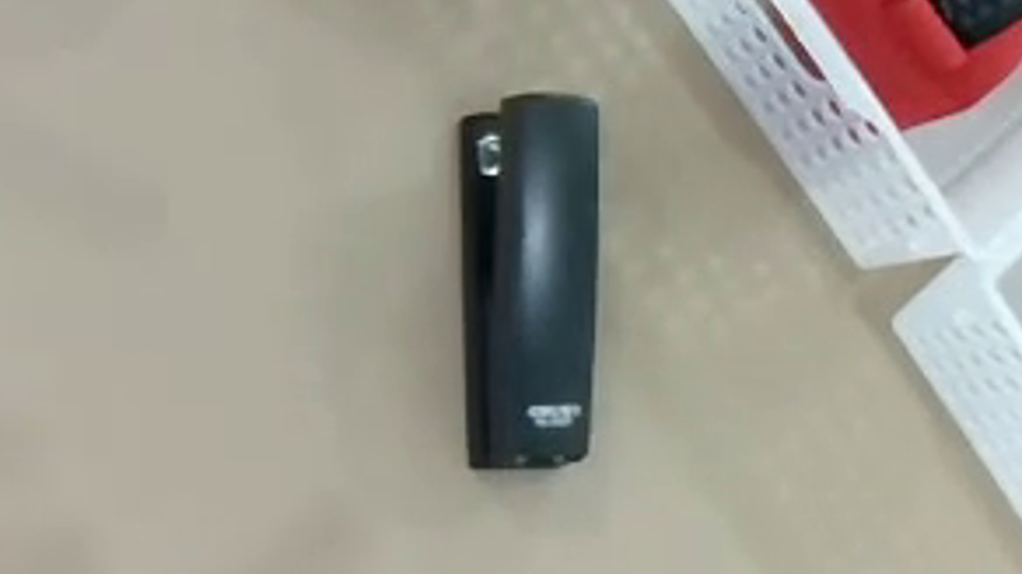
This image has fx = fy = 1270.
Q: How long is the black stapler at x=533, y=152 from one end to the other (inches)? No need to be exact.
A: About 4 in.
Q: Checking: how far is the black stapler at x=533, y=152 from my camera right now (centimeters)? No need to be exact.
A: About 38 cm.
